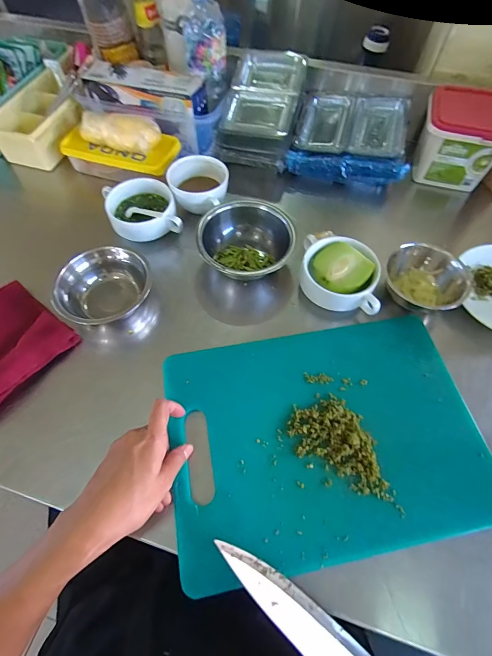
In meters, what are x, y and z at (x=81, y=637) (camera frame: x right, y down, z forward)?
(-0.182, 0.342, 0.361)

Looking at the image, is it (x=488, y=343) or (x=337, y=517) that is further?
(x=488, y=343)

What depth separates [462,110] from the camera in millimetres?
524

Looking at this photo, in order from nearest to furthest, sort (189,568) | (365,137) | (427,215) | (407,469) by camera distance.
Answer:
(189,568) → (407,469) → (365,137) → (427,215)

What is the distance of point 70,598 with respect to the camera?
1.432ft

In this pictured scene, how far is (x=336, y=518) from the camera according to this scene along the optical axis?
33.8cm

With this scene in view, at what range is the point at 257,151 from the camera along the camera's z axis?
0.590 meters

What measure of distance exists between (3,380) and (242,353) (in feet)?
0.941

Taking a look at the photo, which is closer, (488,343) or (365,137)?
(488,343)

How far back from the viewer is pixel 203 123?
22.38 inches

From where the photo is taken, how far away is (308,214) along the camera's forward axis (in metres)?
1.307

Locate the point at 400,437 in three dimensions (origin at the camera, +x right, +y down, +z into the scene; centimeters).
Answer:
(17.6, 12.4, 37.8)

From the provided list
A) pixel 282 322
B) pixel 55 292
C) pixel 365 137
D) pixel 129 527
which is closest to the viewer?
pixel 129 527

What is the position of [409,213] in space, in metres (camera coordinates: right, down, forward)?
(0.336, -0.236, 0.688)

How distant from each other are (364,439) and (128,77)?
2.211ft

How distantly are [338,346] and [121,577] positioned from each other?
41.3 centimetres

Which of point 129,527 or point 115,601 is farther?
point 115,601

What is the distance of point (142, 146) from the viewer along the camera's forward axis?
1.787 feet

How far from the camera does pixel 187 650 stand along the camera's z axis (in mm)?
309

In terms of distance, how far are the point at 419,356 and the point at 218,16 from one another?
0.616 m

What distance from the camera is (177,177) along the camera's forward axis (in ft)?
1.771

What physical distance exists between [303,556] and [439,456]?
0.184 meters

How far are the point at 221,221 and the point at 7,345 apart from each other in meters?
0.330
